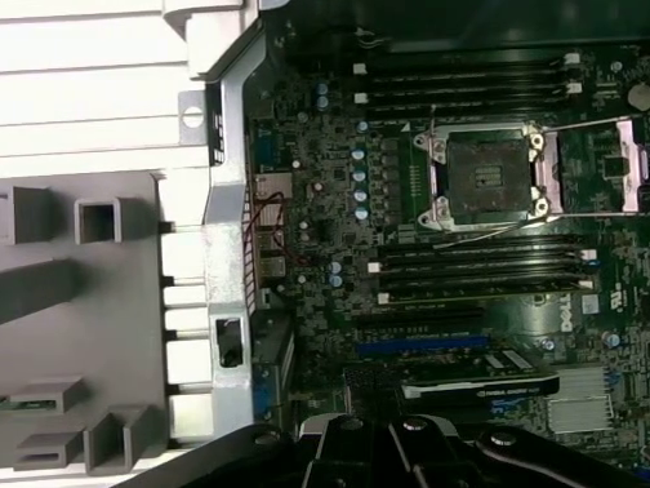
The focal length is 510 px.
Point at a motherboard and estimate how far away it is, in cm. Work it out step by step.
Location: (462, 222)
Edges: (459, 56), (474, 430)
Apparent size = sqrt((474 - 459)^2 + (430 - 56)^2) = 374 px
Actual size ≈ 26.5 cm
Depth = focal length * actual size / apparent size = 510 * 26.5 / 374 = 36.1 cm
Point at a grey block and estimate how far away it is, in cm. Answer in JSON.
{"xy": [43, 451], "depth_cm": 34.2}
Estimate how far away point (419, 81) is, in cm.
36.2
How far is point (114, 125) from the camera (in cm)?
38.0
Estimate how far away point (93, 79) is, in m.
0.38
